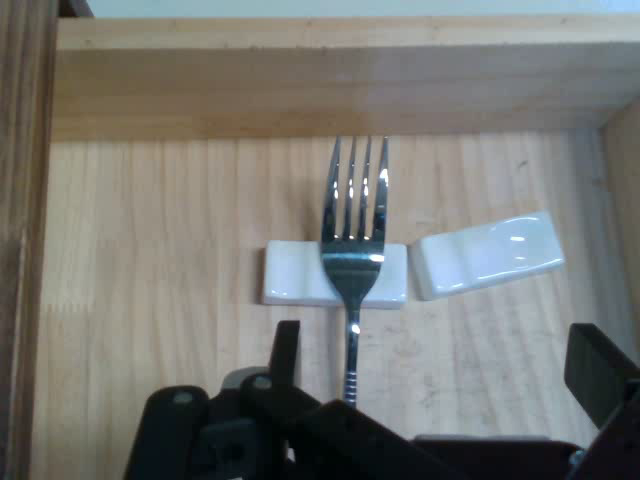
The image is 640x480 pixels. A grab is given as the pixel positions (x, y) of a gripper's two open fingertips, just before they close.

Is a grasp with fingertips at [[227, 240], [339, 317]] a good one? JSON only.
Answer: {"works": false, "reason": "finger_hits_object"}

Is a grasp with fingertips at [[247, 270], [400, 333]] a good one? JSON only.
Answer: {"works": true}

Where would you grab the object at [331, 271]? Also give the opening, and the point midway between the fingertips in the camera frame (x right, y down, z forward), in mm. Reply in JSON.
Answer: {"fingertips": [[308, 192], [418, 235]], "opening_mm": 63, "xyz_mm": [23, -14, 322]}

